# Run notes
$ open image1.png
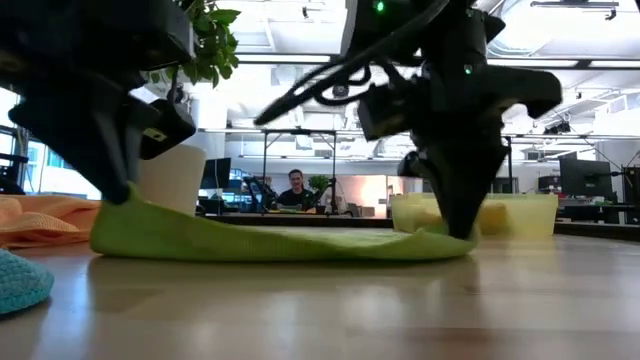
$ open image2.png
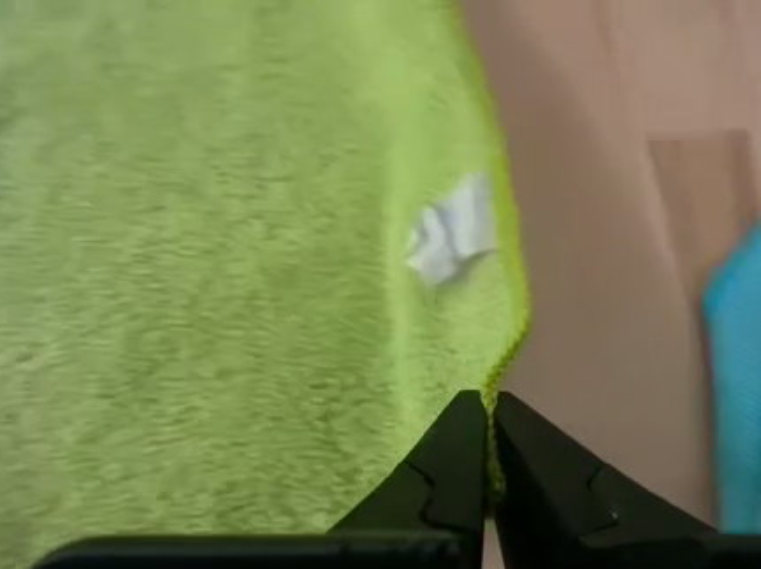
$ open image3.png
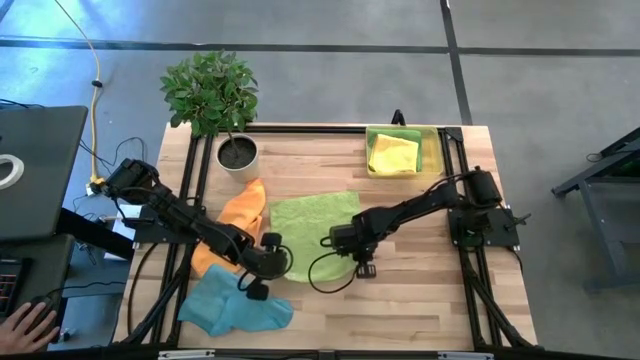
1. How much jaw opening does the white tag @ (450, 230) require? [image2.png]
~2.6 cm
